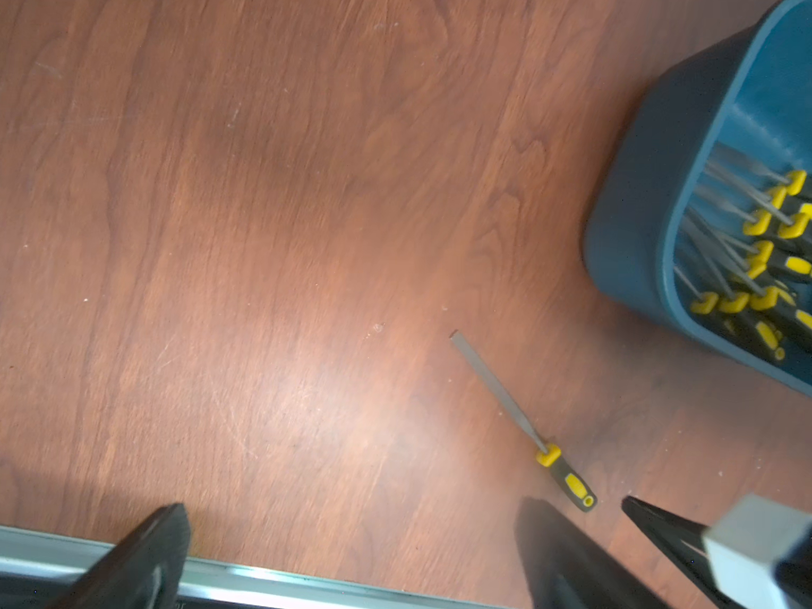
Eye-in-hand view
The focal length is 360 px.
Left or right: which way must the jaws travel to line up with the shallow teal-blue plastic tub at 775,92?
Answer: Right.
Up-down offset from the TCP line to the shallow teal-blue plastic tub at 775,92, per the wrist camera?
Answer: 10.3 centimetres up.
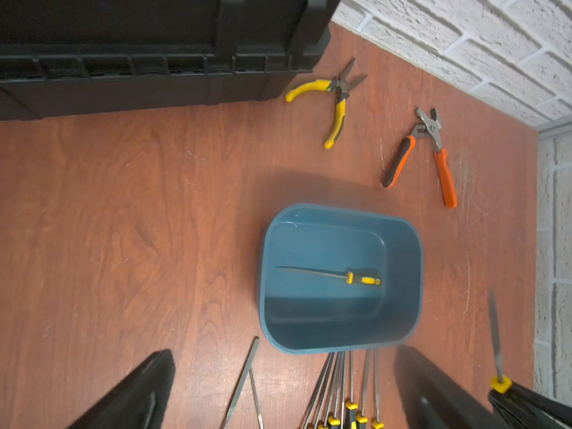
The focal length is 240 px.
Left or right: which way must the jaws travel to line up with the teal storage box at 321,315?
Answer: Right.
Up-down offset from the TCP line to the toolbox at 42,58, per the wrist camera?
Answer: 10.8 centimetres up.
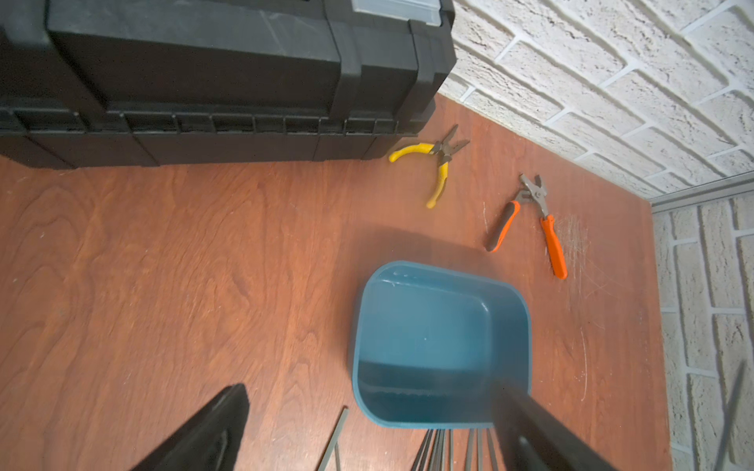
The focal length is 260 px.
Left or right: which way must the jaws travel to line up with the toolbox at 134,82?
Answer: Left.
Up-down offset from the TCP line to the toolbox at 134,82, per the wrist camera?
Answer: 9.8 centimetres up.
